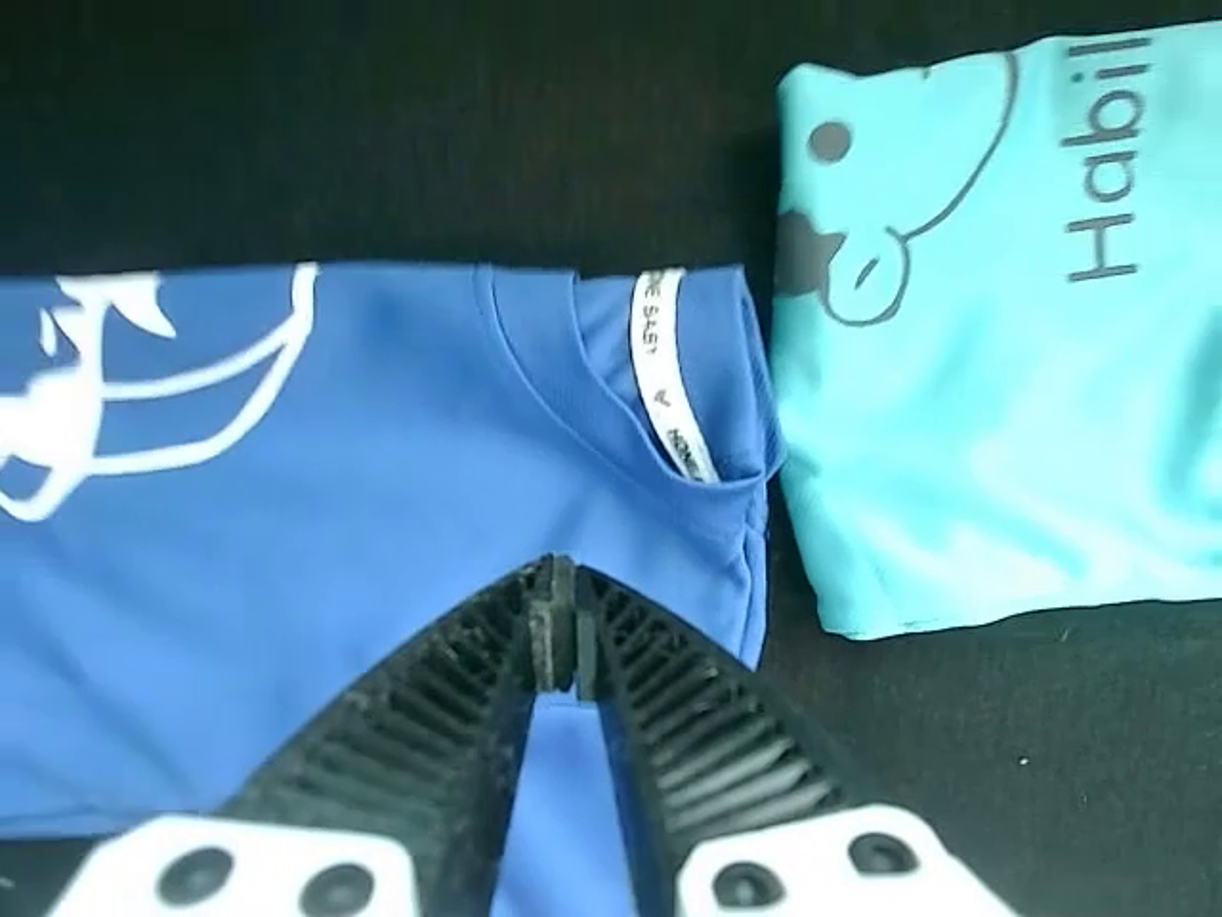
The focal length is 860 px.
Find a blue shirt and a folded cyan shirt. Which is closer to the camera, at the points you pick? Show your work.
Blue shirt: pixel (289, 497), depth ~ 23.5 cm
Folded cyan shirt: pixel (993, 365), depth ~ 21.4 cm
Compare the depths: 21.4 < 23.5
Answer: folded cyan shirt
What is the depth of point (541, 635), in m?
0.121
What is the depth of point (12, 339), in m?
0.228
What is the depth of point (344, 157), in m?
0.233
